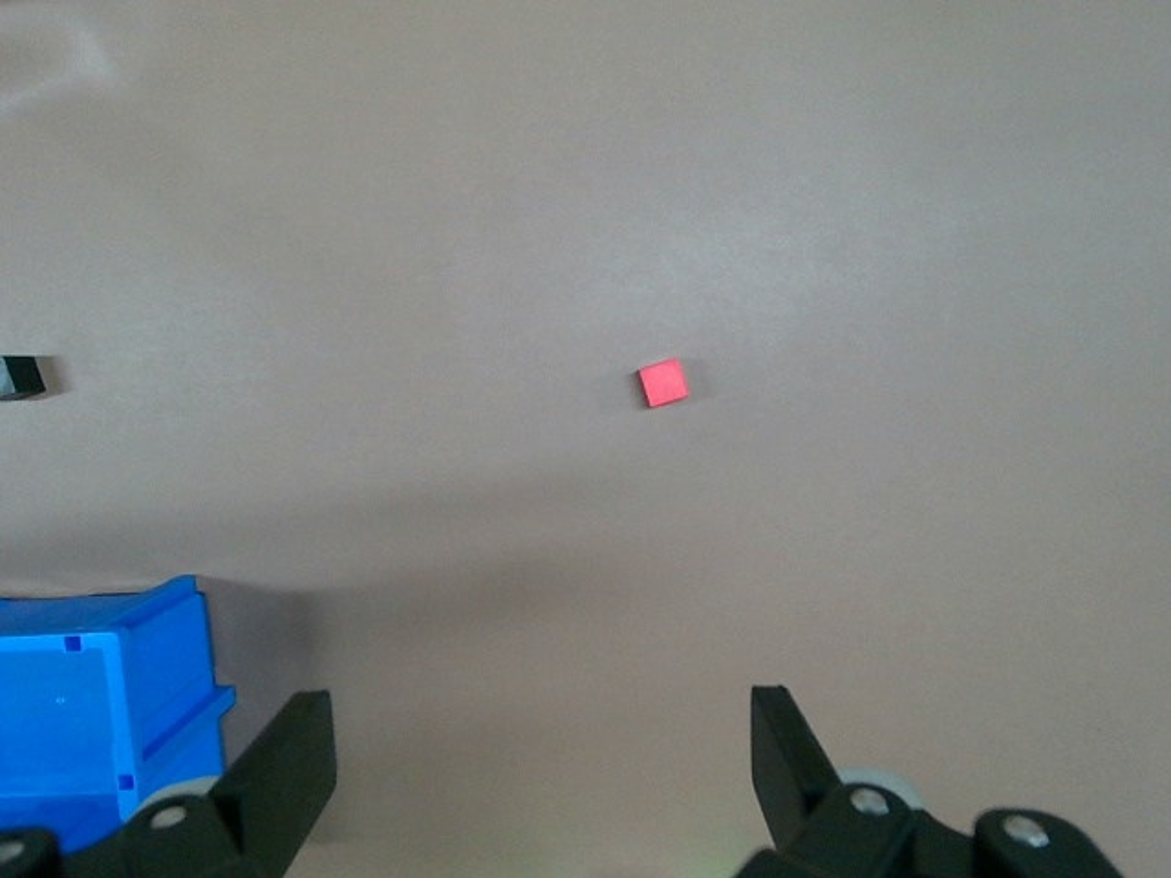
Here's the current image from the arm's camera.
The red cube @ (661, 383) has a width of 40 millimetres.
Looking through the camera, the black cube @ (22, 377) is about 662 millimetres away.
